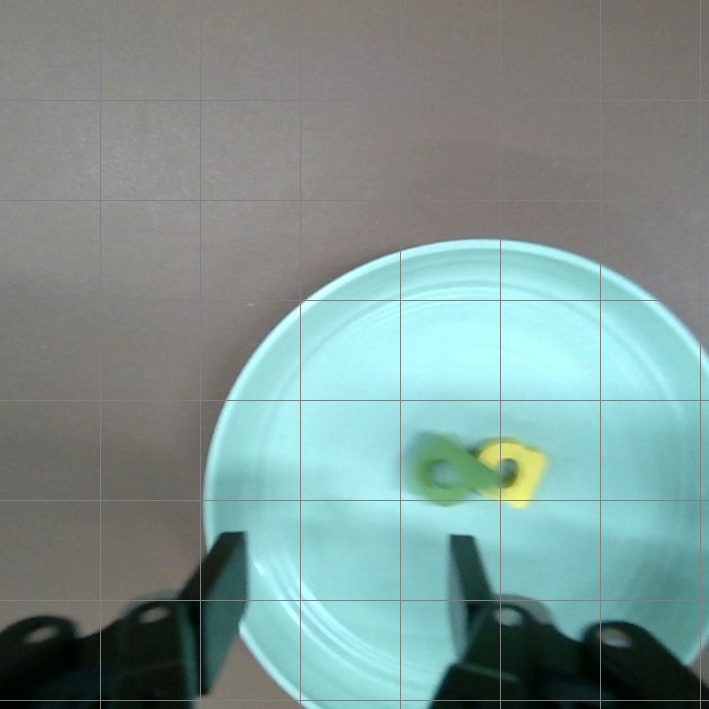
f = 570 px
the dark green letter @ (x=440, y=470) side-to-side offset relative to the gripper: 3 cm to the right.
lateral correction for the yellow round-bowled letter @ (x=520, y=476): Right.
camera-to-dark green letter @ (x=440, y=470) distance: 22 cm.
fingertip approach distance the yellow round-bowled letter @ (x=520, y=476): 6 cm.
